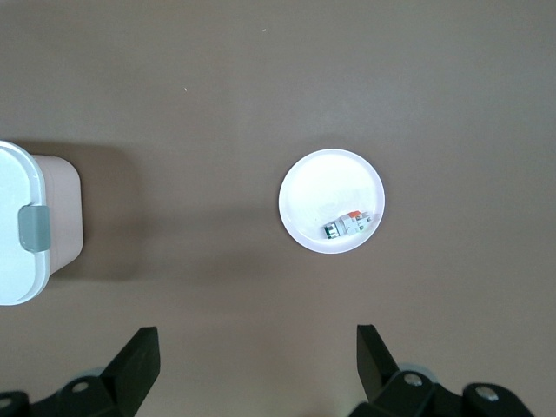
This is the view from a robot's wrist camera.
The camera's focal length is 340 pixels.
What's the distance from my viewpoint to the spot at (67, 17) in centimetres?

56.6 cm

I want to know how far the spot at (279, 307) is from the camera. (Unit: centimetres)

63.6 cm

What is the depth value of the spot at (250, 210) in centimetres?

60.9 cm

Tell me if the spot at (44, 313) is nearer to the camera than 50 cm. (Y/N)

N

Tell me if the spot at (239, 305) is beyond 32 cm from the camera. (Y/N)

Y

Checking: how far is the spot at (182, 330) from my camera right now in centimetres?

64.9 cm

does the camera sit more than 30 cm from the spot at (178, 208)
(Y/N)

Y

